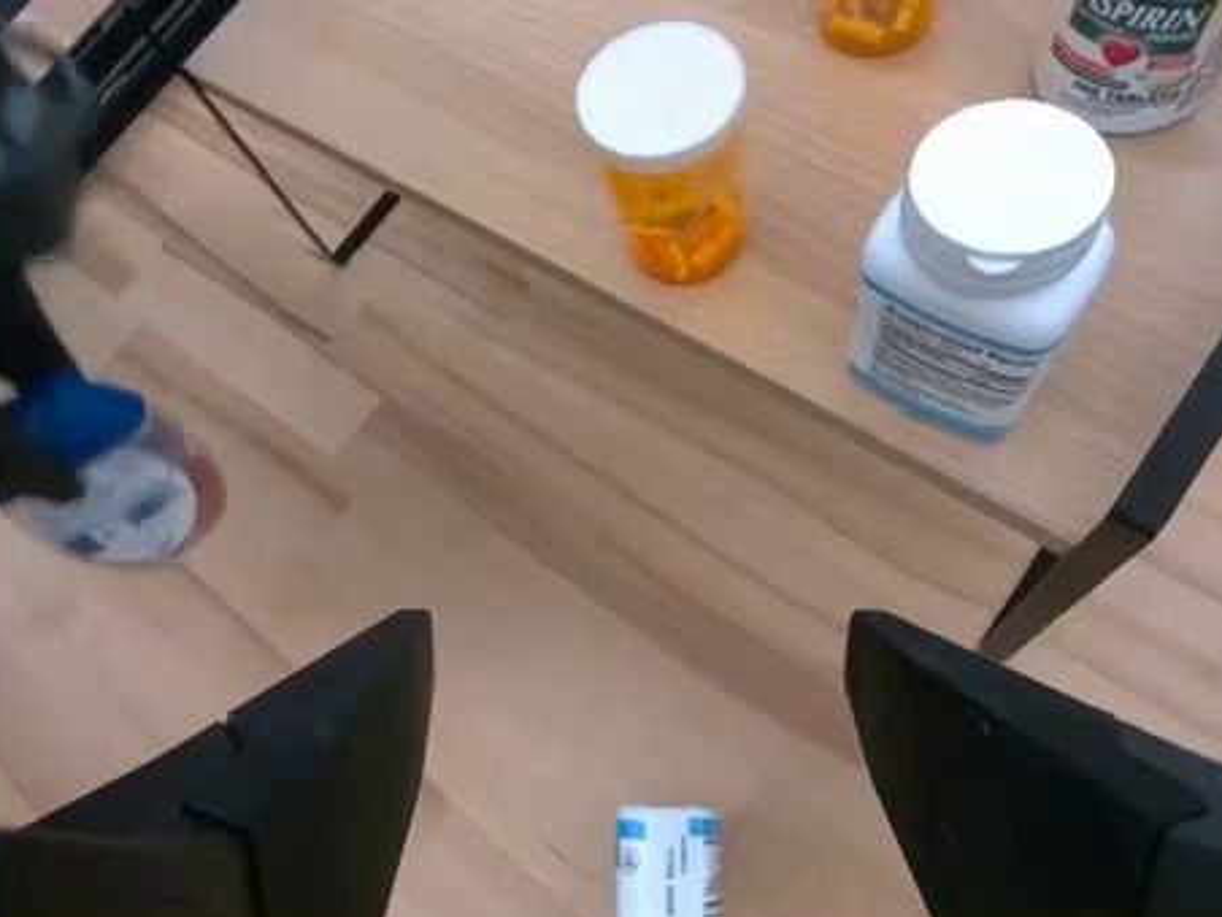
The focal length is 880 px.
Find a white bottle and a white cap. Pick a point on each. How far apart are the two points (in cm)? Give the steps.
White bottle: at (990, 242), depth ≈ 17.6 cm
White cap: at (661, 98), depth ≈ 22.9 cm
Difference across the image ≈ 8.0 cm
Depth difference = 22.9 - 17.6 = 5.3 cm
Total distance = √(difference across the image² + depth difference²) = √(8.0² + 5.3²) = 9.6 cm
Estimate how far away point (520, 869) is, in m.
0.38
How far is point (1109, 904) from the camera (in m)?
0.06
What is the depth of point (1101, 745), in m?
0.07
